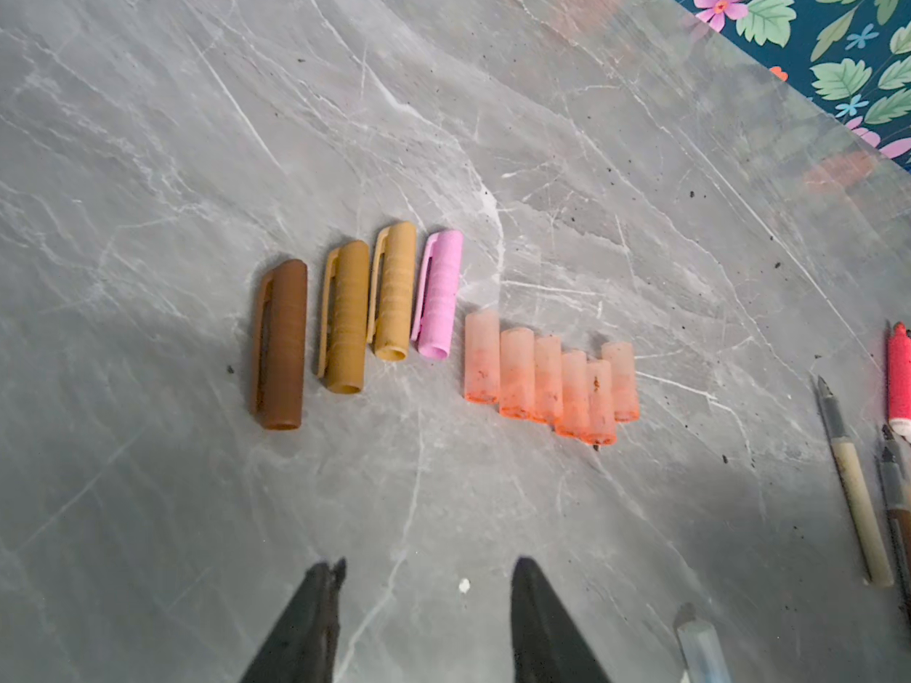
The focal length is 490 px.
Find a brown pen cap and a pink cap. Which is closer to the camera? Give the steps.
Brown pen cap: pixel (278, 321), depth ≈ 17.1 cm
Pink cap: pixel (438, 279), depth ≈ 21.1 cm
Comparison: 17.1 < 21.1
Answer: brown pen cap
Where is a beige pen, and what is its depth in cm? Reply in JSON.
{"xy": [845, 455], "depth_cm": 32.3}
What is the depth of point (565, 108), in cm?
32.2
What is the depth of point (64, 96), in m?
0.173
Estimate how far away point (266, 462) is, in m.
0.163
